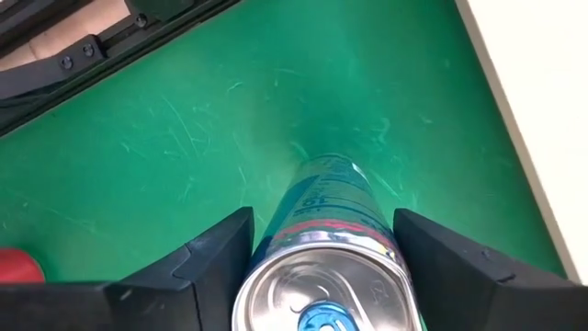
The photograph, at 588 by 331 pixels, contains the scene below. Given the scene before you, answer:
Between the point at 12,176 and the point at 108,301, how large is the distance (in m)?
0.329

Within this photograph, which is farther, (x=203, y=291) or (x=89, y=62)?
(x=89, y=62)

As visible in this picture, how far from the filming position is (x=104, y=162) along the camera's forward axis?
0.820 feet

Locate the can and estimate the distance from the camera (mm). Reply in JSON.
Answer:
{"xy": [323, 267], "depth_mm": 76}

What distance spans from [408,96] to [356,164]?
0.060m

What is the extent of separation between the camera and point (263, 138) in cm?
22.7

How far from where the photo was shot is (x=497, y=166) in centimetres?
20.5

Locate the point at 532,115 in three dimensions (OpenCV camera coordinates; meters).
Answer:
(0.125, -0.028, 0.156)

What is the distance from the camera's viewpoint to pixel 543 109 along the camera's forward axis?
0.506 feet

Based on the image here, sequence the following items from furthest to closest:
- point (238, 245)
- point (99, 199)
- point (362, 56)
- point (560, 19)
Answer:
1. point (99, 199)
2. point (362, 56)
3. point (560, 19)
4. point (238, 245)

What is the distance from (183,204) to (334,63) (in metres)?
0.163

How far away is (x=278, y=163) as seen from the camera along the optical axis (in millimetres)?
228

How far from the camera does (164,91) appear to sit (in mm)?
233

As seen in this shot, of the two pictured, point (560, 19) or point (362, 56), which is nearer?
point (560, 19)

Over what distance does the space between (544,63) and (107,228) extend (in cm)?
33.0

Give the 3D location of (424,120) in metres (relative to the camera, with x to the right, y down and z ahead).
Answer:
(0.089, -0.034, 0.208)

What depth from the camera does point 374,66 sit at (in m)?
0.208

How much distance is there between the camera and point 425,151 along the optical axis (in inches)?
8.32
